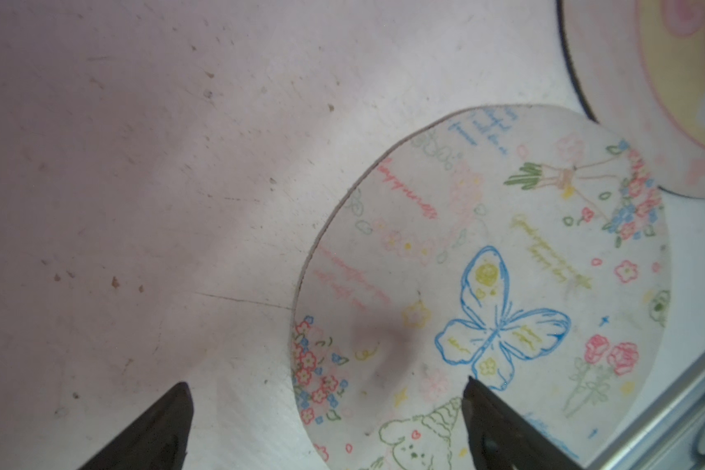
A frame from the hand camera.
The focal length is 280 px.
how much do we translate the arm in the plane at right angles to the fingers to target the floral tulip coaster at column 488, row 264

right 71 millimeters, up 27 millimeters

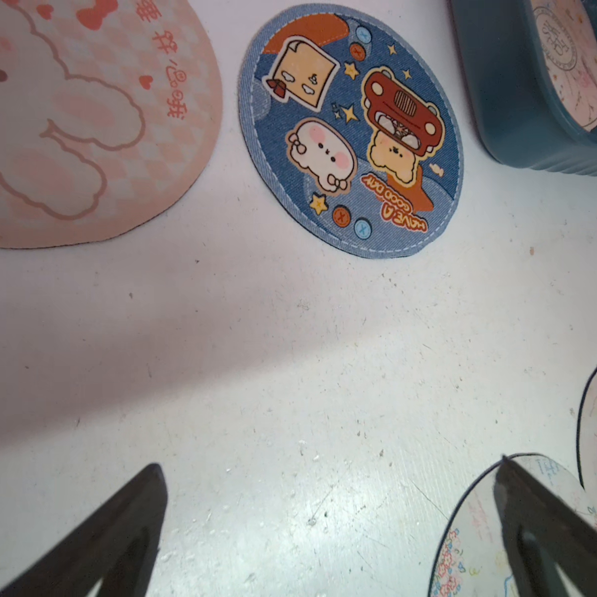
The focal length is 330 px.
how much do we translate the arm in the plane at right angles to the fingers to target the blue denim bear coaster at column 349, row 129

right 17 millimeters, up 78 millimeters

